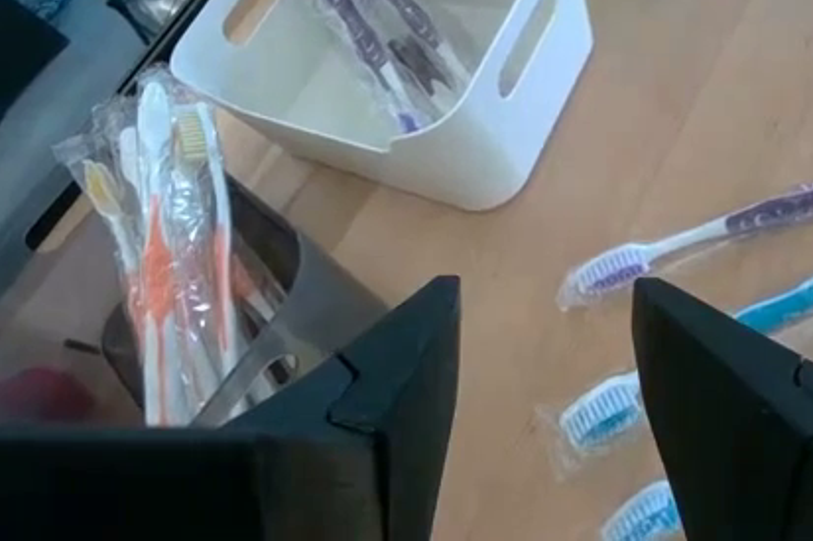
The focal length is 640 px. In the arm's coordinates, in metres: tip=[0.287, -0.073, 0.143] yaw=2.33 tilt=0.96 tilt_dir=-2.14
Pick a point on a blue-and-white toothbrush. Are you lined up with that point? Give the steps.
Blue-and-white toothbrush: pixel (652, 512)
Where the gripper would land if it went straight down: (653, 460)
Offset right in the picture ~ -0.002 m
Offset up in the picture ~ -0.018 m
Picture right, in the arm's axes = (cos(yaw), sin(yaw)) = (cos(2.33), sin(2.33)) = (-0.688, 0.725)
Picture up, in the arm's axes = (-sin(yaw), cos(yaw)) = (-0.725, -0.688)
Move = offset right * picture right + offset up * picture up = -0.002 * (-0.688, 0.725) + (-0.018) * (-0.725, -0.688) = (0.014, 0.011) m
New position = tip + move = (0.287, -0.073) + (0.014, 0.011) = (0.301, -0.062) m
Distance to move = sqrt(0.014**2 + 0.011**2) = 0.018 m
Lined up (within 0.02 m)? 0.018 < 0.02, so yes
